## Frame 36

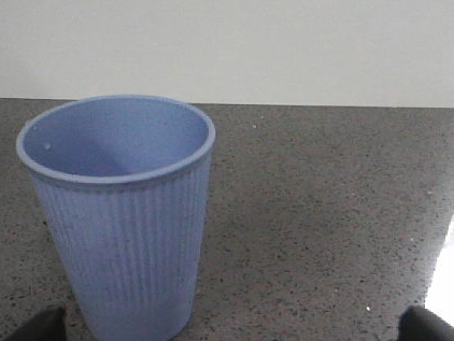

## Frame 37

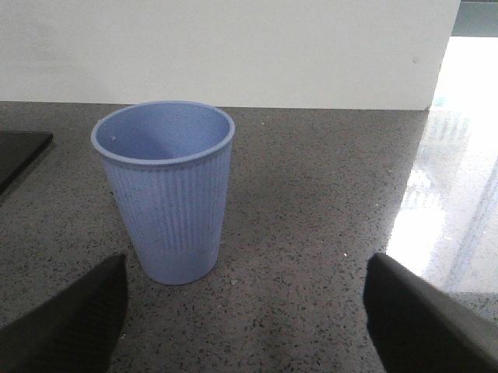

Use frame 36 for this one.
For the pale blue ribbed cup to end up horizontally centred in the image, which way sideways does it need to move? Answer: right
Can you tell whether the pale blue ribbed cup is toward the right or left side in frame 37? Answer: left
